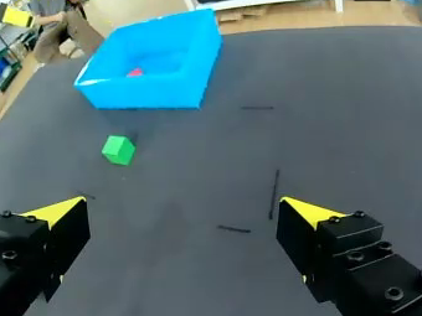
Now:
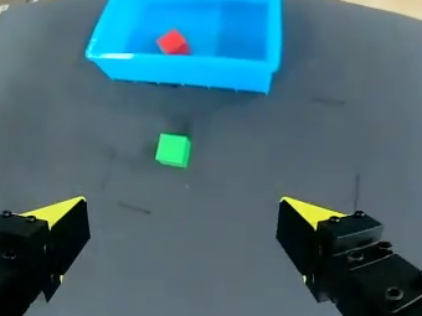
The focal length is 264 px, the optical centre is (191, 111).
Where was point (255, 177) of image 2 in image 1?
[176, 172]
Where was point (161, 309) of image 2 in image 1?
[83, 281]
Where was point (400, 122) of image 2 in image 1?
[337, 118]
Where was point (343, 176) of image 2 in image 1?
[260, 172]
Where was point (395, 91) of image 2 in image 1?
[333, 91]
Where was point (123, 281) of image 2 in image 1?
hidden
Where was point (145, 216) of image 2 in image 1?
[93, 201]
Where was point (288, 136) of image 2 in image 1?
[211, 139]
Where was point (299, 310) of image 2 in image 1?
[200, 309]
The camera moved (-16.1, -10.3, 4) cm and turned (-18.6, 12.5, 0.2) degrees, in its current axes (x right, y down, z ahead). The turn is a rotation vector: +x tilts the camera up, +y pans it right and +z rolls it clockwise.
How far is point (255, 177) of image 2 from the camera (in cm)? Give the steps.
Same point in image 1: (176, 172)
Lens distortion: small
Without the rotation = (176, 172) rotated by (18.6, -12.5, -0.2) degrees = (117, 86)
Disparity in x = 117 − 255 = -138 px
Pixels from centre = 117 − 191 = -74 px
Depth = (focal length × move right − pixels from centre × move ahead) ÷ disparity = (264 × (-16.1) − (-74) × 4) ÷ (-138) = (-4250.4 − (-296)) ÷ (-138) = -3954.4 ÷ (-138) = 28.7 cm
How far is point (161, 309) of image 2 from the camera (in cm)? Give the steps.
Same point in image 1: (83, 281)
Lens distortion: too large to triangulate
Depth by eye ≈ 24.0 cm
